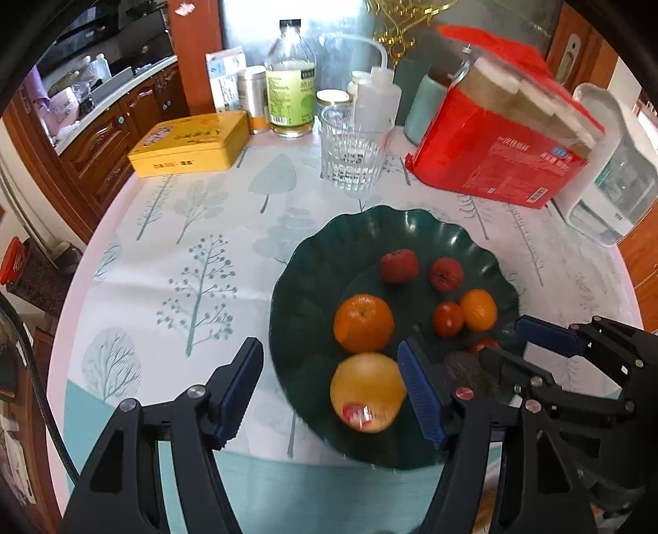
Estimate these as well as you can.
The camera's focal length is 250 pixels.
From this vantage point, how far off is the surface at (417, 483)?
15.1 centimeters

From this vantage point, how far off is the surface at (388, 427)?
16.7 centimeters

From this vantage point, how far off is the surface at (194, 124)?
29.5 centimeters

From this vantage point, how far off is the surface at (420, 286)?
23.0 centimeters

